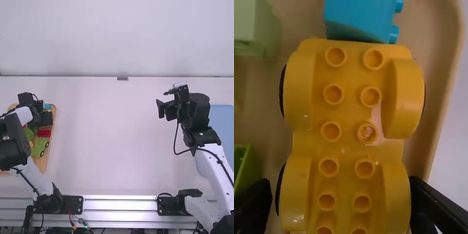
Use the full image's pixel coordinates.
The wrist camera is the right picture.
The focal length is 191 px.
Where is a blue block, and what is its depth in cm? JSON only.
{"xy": [357, 20], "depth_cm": 7.5}
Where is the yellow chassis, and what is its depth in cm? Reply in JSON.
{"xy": [348, 127], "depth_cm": 7.7}
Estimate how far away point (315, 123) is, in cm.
7.7
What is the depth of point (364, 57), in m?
0.073
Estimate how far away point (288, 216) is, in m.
0.071
